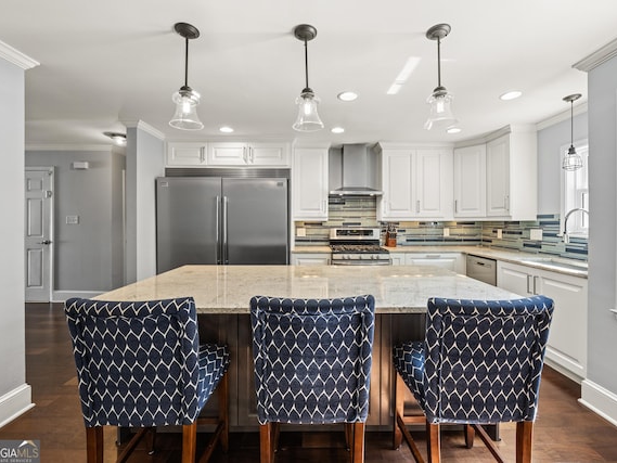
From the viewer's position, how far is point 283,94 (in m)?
2.69

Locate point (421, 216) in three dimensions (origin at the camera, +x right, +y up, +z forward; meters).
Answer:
(1.49, 0.20, 4.21)

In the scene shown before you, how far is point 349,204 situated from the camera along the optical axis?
4.57 meters

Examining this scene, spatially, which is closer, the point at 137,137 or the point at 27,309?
the point at 137,137

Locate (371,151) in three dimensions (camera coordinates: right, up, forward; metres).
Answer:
(0.89, 1.13, 4.50)

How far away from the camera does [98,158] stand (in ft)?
15.5

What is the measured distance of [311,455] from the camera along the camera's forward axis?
5.42ft

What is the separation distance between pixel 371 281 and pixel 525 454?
39.0 inches

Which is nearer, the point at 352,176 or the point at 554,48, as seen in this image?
the point at 554,48

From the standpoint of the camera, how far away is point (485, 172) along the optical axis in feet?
12.7

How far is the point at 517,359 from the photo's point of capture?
3.81ft

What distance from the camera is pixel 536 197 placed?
344 centimetres

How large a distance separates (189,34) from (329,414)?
6.65 ft

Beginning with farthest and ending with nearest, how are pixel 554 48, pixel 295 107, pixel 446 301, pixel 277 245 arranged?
pixel 277 245 → pixel 295 107 → pixel 554 48 → pixel 446 301

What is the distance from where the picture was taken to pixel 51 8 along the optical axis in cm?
165

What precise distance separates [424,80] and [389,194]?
1.95 meters

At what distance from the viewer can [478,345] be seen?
45.5 inches

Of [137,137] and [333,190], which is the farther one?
[333,190]

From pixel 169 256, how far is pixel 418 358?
3099mm

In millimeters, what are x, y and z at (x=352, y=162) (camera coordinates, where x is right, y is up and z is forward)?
(598, 926, 4281)

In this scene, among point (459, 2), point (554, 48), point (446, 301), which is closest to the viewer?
point (446, 301)

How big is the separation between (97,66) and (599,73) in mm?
3301

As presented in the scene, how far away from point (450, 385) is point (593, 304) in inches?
62.2
